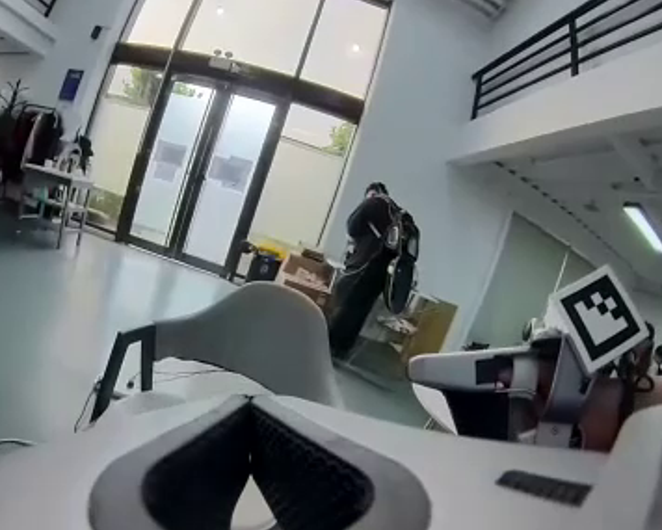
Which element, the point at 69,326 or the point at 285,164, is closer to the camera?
the point at 69,326

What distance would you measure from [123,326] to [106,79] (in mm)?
3631

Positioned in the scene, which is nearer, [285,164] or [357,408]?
[357,408]

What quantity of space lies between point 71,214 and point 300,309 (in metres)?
3.91

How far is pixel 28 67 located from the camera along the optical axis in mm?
1939

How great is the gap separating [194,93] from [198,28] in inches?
40.01

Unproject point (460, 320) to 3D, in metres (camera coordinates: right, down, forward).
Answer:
(1.784, 0.747, 3.884)

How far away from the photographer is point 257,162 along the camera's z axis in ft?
10.71

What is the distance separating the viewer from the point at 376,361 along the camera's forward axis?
2.88 metres

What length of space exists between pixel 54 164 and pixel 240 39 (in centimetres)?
284.4

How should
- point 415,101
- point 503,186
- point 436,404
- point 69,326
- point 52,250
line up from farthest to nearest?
point 503,186
point 415,101
point 52,250
point 69,326
point 436,404

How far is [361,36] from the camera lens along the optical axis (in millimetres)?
3294

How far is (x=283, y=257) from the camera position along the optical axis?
10.422 ft

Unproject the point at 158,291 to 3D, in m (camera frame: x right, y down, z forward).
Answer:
(-1.518, 0.245, 2.183)

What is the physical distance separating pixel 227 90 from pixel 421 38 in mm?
2674

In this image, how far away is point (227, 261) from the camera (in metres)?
3.36

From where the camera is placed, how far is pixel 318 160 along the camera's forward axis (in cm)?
344.2

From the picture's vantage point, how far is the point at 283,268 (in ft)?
9.53

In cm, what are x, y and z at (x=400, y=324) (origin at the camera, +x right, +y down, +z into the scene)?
(61.5, 51.2, 250.2)

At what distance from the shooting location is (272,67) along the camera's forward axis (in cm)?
311.7

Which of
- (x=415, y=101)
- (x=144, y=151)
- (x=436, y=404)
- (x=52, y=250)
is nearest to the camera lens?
(x=436, y=404)

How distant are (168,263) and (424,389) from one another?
3.15 metres

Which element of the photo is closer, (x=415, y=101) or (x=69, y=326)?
(x=69, y=326)
